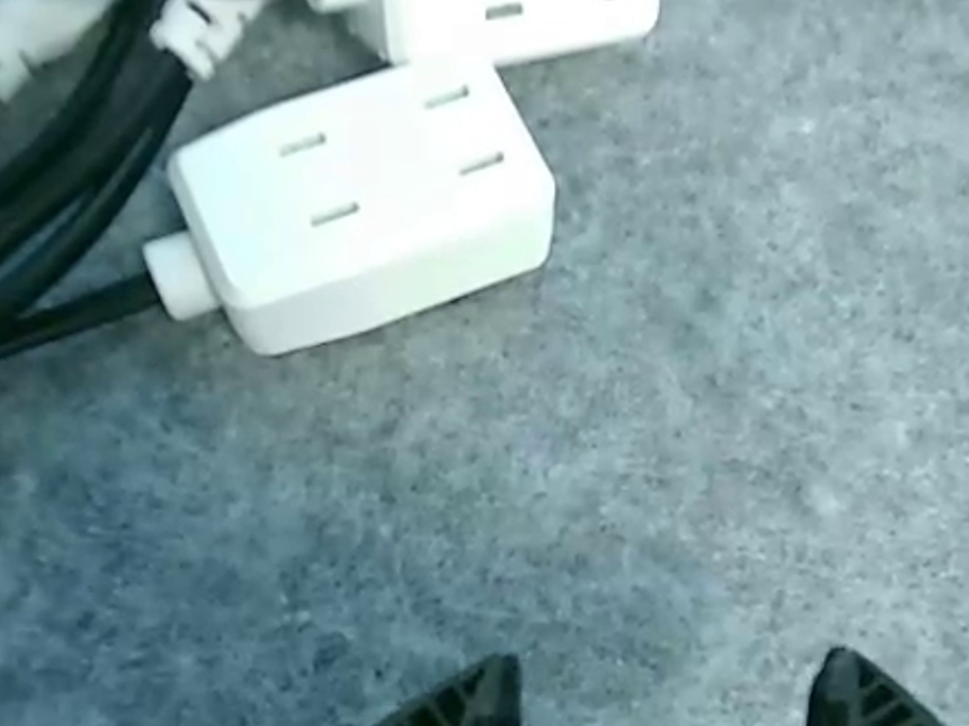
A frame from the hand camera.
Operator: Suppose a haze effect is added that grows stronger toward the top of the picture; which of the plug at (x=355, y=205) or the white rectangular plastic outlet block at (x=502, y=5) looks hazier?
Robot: The white rectangular plastic outlet block
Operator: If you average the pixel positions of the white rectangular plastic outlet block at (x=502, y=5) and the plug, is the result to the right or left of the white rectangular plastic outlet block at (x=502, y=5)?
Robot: Left
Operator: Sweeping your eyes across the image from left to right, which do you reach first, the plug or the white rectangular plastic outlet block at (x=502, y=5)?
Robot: The plug
